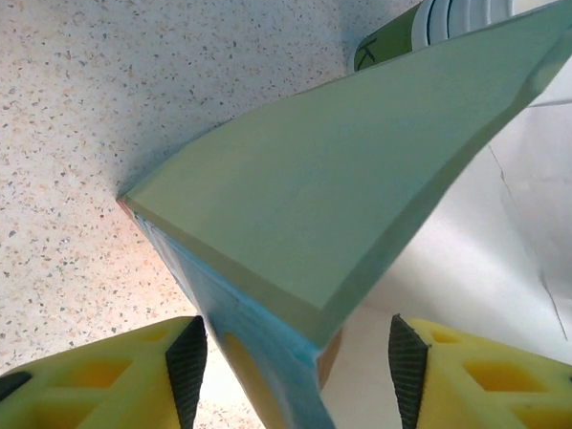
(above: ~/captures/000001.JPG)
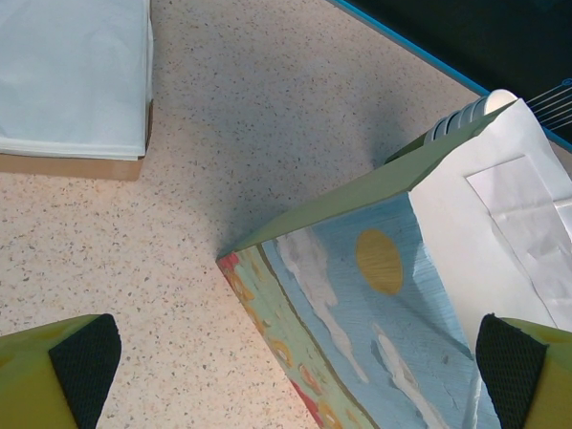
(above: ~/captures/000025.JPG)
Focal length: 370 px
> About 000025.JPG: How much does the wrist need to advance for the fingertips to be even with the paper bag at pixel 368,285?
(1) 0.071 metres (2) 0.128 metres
(1)
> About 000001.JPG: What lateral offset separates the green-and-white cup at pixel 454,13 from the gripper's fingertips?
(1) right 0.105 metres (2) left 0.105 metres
(1)
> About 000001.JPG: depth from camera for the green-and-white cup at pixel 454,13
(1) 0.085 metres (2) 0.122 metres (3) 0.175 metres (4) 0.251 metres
(4)
